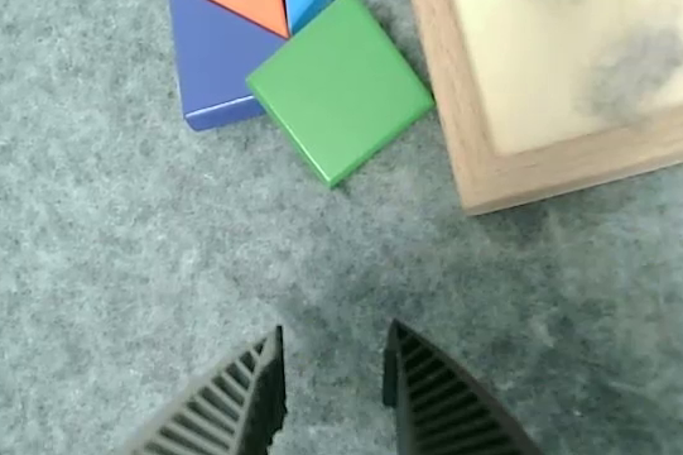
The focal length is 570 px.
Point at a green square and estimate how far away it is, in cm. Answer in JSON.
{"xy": [338, 86], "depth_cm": 14.3}
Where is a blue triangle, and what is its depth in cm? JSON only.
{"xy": [221, 47], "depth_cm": 16.0}
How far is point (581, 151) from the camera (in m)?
0.13
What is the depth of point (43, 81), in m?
0.18
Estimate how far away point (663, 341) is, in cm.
12.8
